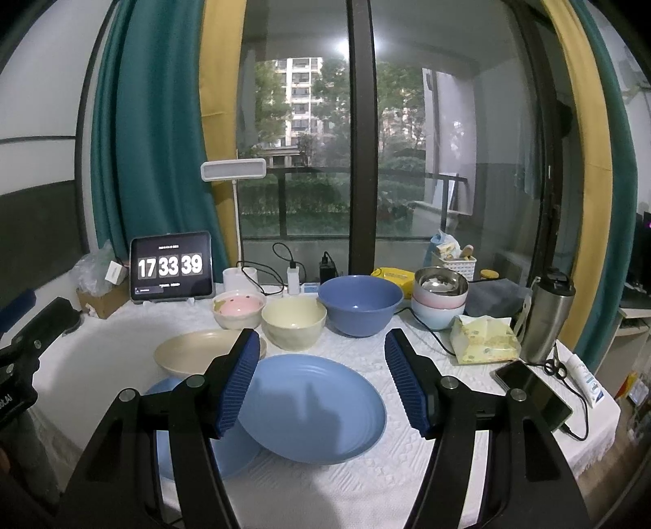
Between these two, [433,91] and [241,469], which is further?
[433,91]

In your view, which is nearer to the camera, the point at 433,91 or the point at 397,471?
the point at 397,471

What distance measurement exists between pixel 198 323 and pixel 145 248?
0.921 ft

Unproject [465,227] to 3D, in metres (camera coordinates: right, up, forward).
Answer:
(0.512, 0.138, 0.786)

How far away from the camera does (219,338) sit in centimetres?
45.3

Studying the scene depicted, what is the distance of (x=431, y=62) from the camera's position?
1.870ft

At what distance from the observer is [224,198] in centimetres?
59.2

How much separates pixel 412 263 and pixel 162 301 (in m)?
0.78

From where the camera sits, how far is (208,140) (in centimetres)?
52.2

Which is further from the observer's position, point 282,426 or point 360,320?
point 360,320

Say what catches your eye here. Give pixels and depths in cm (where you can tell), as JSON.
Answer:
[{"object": "desk lamp", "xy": [234, 171], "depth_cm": 51.9}, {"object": "phone", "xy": [533, 391]}, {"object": "deeper blue plate", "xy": [311, 407], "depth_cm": 30.1}, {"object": "beige plate", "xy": [195, 354], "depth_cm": 40.1}, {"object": "clock tablet", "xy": [171, 273], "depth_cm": 57.9}, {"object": "tissue pack", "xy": [484, 340], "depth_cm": 35.1}]

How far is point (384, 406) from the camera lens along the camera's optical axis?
0.28m

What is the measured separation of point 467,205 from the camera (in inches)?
29.85

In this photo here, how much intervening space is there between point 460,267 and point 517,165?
62.6 cm

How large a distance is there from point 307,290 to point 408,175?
465 millimetres

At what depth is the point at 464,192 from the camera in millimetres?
740

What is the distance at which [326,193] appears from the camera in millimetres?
749

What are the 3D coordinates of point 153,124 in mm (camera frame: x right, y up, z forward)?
(-469, 393, 494)
